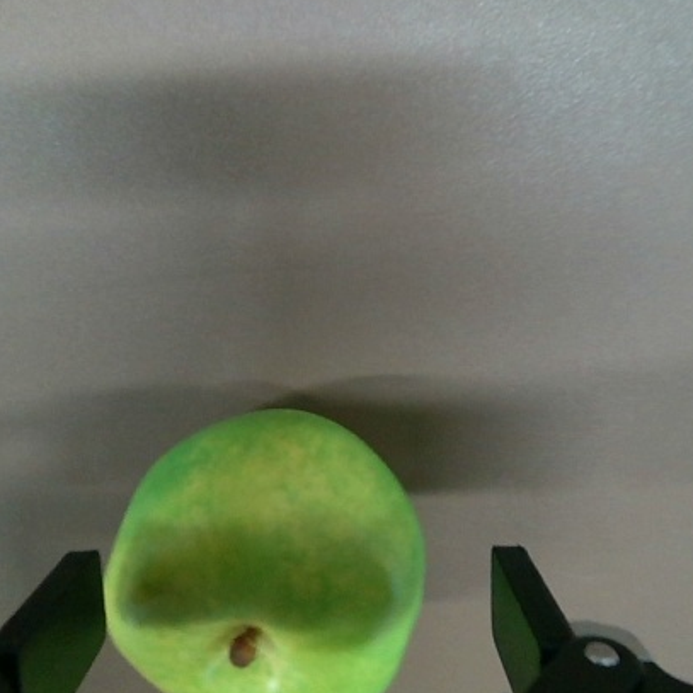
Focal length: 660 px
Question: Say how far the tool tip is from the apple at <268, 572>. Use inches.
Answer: ~0.9in

